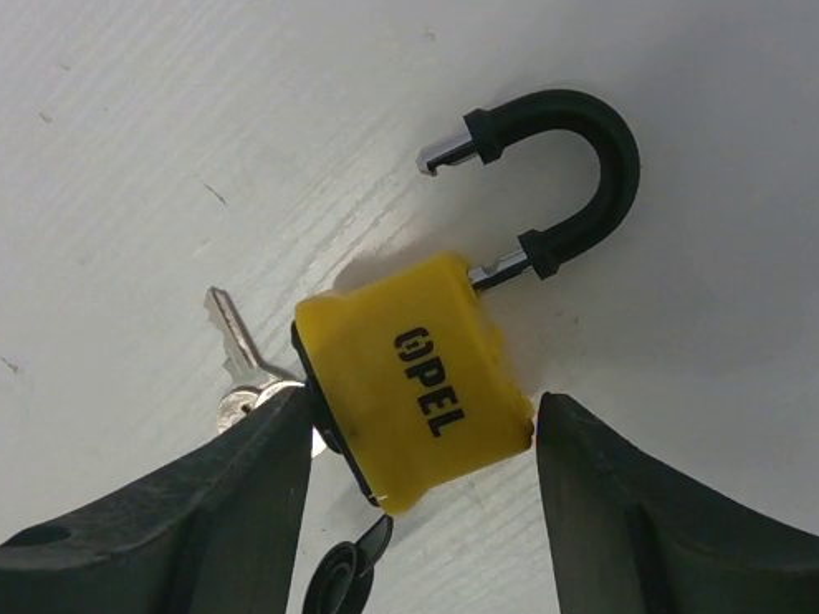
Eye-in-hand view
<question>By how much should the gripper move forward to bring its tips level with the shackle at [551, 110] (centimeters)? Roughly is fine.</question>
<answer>Roughly 4 cm</answer>
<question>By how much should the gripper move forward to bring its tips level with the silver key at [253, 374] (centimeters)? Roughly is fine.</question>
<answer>Roughly 2 cm</answer>
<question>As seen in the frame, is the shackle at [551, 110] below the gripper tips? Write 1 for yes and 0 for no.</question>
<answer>0</answer>
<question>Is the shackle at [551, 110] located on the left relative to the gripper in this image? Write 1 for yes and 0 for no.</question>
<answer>0</answer>
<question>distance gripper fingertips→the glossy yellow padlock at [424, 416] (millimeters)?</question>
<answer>Roughly 5 mm</answer>
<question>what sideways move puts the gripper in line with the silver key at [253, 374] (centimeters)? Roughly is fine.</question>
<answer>4 cm to the left</answer>
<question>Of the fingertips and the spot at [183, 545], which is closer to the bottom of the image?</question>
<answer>The spot at [183, 545]</answer>
